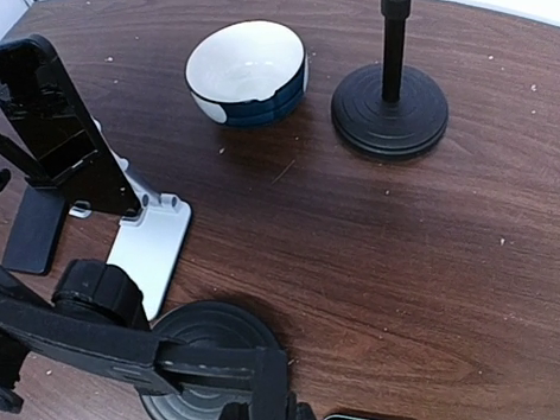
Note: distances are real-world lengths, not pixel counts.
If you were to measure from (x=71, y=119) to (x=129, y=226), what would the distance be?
16.1cm

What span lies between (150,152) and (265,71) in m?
0.142

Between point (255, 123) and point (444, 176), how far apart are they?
0.566 feet

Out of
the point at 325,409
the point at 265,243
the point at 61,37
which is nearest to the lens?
the point at 325,409

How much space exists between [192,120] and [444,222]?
0.867 feet

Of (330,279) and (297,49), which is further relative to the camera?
(297,49)

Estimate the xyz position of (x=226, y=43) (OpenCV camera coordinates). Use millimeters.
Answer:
(-52, -164, 371)

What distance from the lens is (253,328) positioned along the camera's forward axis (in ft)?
0.934

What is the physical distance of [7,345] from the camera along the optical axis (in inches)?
3.78

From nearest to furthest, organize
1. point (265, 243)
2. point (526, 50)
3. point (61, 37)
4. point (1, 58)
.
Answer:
point (1, 58) → point (265, 243) → point (526, 50) → point (61, 37)

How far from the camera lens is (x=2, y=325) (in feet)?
0.287

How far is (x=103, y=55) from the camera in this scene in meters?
0.495

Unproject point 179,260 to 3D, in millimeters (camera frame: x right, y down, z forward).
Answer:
(-85, 43, 335)

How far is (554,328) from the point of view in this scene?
0.255m

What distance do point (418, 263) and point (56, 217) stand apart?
1.136ft

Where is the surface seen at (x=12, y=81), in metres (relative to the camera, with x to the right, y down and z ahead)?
(-0.155, -0.075, 0.190)

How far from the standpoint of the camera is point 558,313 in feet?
0.850

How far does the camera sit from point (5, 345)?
0.312 feet

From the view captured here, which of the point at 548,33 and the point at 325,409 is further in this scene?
the point at 548,33

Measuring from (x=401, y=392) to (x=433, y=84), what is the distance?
0.272 m

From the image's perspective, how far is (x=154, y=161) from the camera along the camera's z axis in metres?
0.388

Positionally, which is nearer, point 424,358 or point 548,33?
point 424,358

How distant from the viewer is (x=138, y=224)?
0.350 m
